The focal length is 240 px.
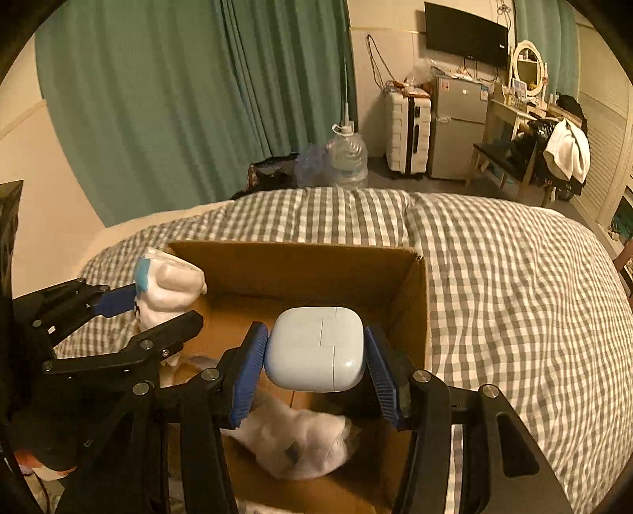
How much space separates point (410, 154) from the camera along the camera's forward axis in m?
1.48

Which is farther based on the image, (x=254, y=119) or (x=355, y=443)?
(x=254, y=119)

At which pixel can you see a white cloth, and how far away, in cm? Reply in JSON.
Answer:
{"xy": [301, 443], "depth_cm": 13.8}

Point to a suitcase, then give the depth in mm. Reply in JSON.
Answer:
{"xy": [408, 135], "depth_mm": 1374}

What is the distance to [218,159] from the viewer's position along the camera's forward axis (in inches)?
55.11

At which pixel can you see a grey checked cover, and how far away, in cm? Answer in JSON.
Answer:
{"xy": [514, 297], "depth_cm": 22.6}

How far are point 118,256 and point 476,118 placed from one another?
2.00 meters

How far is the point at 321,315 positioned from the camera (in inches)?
4.58

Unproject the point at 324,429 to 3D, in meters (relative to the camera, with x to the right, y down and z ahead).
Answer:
(0.006, 0.117, 0.146)

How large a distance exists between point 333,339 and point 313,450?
0.332 ft

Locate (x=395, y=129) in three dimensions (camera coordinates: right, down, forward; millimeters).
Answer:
(522, -895, 1359)

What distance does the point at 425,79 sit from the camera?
4.033 feet

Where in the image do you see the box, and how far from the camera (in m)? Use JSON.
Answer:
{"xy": [301, 257], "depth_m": 0.188}

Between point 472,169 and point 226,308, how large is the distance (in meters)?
1.59

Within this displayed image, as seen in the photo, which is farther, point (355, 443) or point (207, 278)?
point (207, 278)

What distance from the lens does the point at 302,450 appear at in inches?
5.34

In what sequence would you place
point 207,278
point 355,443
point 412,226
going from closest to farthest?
1. point 355,443
2. point 207,278
3. point 412,226

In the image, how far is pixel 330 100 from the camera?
1664 millimetres

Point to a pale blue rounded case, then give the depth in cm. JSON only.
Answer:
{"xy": [315, 348], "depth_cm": 10.2}

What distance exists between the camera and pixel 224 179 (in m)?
1.51

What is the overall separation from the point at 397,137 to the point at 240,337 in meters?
1.61

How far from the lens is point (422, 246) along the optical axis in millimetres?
281

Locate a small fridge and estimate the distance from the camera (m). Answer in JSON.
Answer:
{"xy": [459, 127], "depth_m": 1.259}
